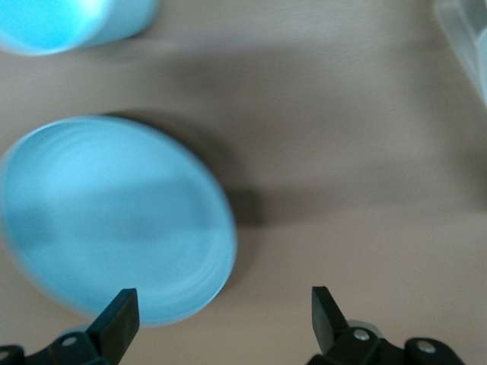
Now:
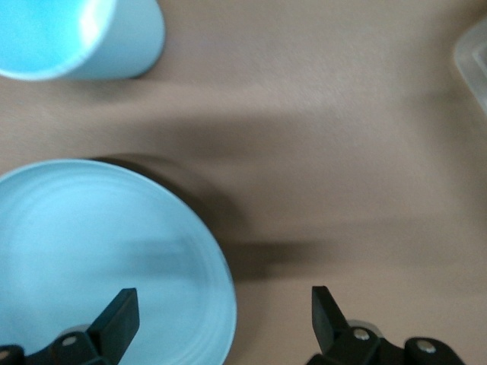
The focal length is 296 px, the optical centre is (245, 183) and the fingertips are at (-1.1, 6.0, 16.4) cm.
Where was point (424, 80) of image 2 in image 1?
[405, 29]
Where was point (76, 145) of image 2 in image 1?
[85, 102]
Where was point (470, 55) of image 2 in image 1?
[451, 2]
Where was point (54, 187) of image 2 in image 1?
[70, 142]
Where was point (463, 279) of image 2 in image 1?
[430, 212]
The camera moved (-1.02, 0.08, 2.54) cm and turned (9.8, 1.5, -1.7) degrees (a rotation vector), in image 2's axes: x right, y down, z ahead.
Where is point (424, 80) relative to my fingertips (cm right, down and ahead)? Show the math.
In image 1: (405, 29)
Lens distortion: small
With the camera's turn undone = (405, 29) rotated by (-9.8, -1.5, 1.7) degrees = (388, 94)
Disparity in x = 388 - 424 = -36 px
Pixels from centre = 388 - 245 = 143 px
Depth = (focal length · move right - pixels from centre · move ahead) / disparity = (296 · (-1.02) - 143 · 2.54) / (-36) = (-301.92 - 363.22) / (-36) = -665.14 / (-36) = 18.5 cm
Right of the camera ≈ 11.4 cm
Down from the camera ≈ -6.6 cm
From the fingertips = (right, down, depth) - fingertips = (11.4, -6.6, 18.5) - (-1.1, 6.0, 16.4) = (12.5, -12.6, 2.1) cm
Is that point where the fingertips would close? no
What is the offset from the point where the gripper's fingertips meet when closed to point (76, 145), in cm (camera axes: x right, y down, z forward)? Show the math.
In image 1: (85, 102)
Lens distortion: small
With the camera's turn undone = (85, 102) rotated by (-9.8, -1.5, 1.7) degrees = (82, 149)
Disparity in x = 82 - 76 = 6 px, too small to triangulate
Depth by eye ≈ 20.5 cm
Right of the camera = (x - centre x) · depth / focal length = (76 - 245) · 20.5 / 296 = -11.7 cm
Down from the camera = (y - centre y) · depth / focal length = (145 - 183) · 20.5 / 296 = -2.6 cm
From the fingertips = (right, down, depth) - fingertips = (-11.7, -2.6, 20.5) - (-1.1, 6.0, 16.4) = (-10.6, -8.6, 4.1) cm
Is that point where the fingertips would close? no
